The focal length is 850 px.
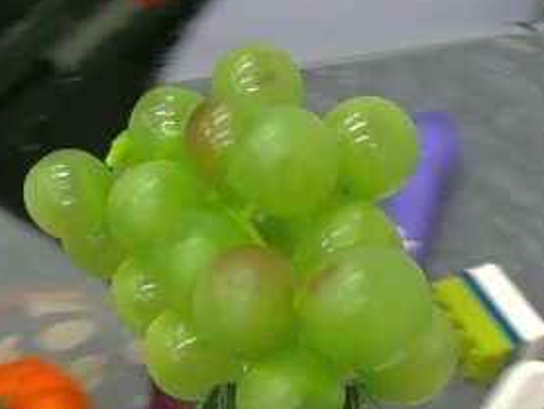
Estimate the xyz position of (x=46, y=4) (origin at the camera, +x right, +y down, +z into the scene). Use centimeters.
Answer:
(-6.2, -5.4, 24.3)

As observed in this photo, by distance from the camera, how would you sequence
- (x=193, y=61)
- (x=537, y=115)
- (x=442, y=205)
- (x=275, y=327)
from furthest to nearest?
(x=193, y=61) → (x=537, y=115) → (x=442, y=205) → (x=275, y=327)

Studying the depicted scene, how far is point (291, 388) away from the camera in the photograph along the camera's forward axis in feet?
0.407

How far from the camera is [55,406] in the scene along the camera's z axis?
0.386 metres

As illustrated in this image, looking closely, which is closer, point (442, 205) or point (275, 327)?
point (275, 327)

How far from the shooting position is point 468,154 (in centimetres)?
68.3

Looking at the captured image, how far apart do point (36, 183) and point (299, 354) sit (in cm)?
7.0

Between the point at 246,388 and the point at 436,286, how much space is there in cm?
43.1

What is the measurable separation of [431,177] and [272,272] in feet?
1.613

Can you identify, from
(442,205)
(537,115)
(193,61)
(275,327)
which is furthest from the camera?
(193,61)

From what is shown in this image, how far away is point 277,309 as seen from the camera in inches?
5.11

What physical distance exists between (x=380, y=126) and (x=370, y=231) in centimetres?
2.0

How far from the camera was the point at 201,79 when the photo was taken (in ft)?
2.484

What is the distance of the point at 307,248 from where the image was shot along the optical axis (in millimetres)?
146

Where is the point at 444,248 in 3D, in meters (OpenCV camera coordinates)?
(0.125, 0.032, 0.610)

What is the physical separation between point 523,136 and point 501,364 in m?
0.246

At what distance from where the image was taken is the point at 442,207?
2.093ft

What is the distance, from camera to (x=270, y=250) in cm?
13.7

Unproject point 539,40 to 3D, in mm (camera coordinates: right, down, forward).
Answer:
(248, -150, 800)

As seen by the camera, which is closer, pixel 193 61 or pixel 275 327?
pixel 275 327

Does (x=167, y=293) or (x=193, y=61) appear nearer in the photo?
(x=167, y=293)

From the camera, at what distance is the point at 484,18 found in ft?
2.906

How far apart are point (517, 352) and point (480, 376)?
0.027 m
